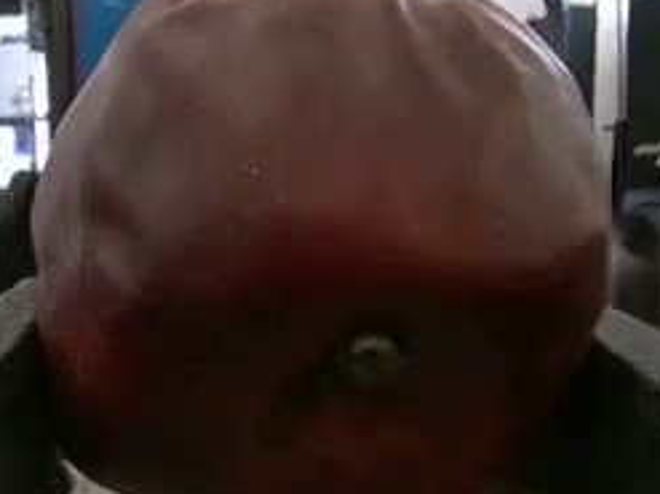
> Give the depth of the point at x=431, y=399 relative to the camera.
8.3 cm
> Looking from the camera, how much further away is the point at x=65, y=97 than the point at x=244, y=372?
65.0 cm
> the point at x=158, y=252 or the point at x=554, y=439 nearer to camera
the point at x=158, y=252
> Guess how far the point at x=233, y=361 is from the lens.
7.7 cm
